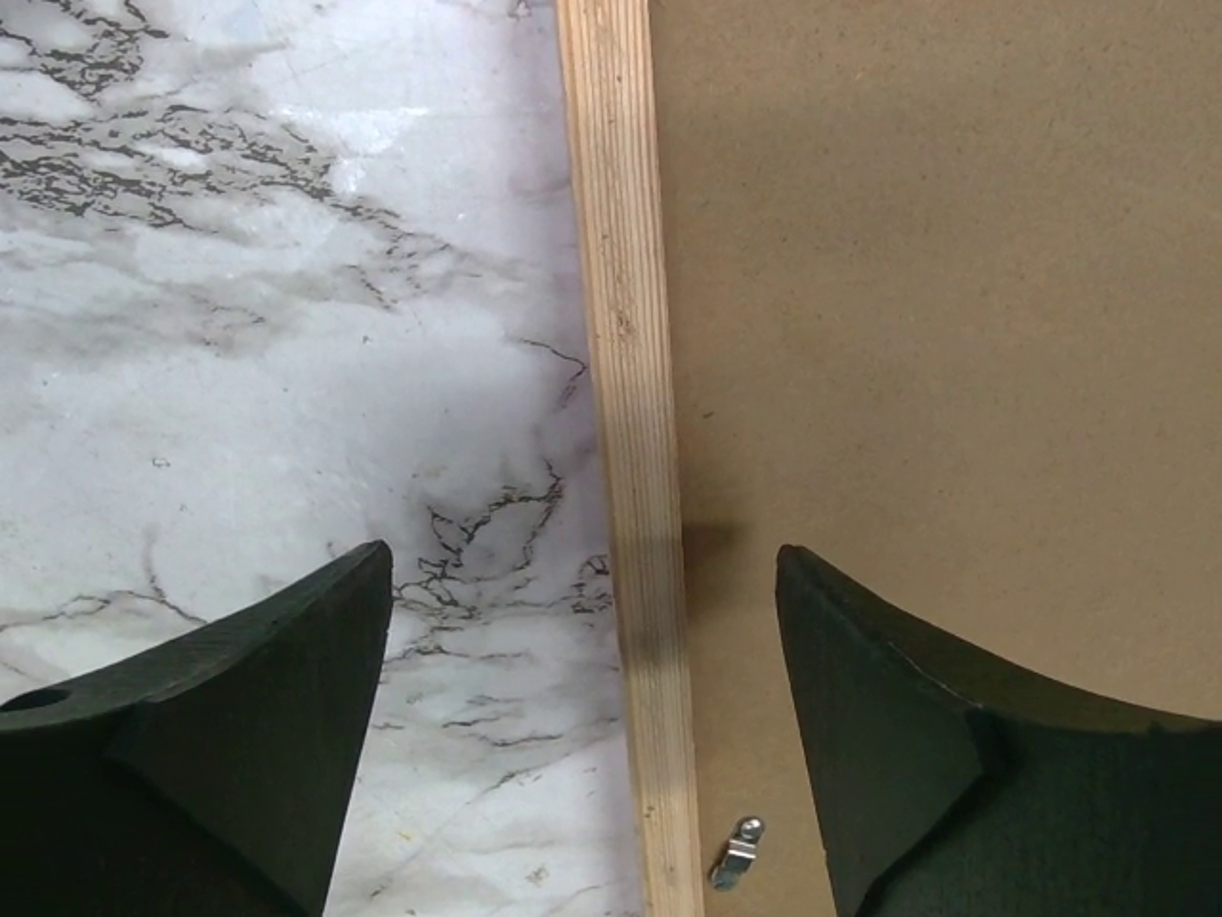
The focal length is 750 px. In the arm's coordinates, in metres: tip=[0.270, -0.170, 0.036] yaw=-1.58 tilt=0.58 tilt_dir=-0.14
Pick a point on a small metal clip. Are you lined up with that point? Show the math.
Small metal clip: pixel (736, 860)
Where the gripper would land: (579, 519)
Offset right in the image ≈ 0.040 m
Offset up in the image ≈ -0.094 m
Image right, in the arm's axes = (cos(yaw), sin(yaw)) = (cos(-1.58), sin(-1.58)) = (-0.009, -1.000)
Image up, in the arm's axes = (-sin(yaw), cos(yaw)) = (1.000, -0.009)
Move = offset right × image right + offset up × image up = 0.040 × (-0.009, -1.000) + (-0.094) × (1.000, -0.009) = (-0.094, -0.039) m
Target = tip + move = (0.270, -0.170) + (-0.094, -0.039) = (0.176, -0.209) m
Length of the move = √((-0.094)² + (-0.039)²) = 0.102 m
Lined up (within 0.02 m)? 0.102 ≥ 0.02, so no
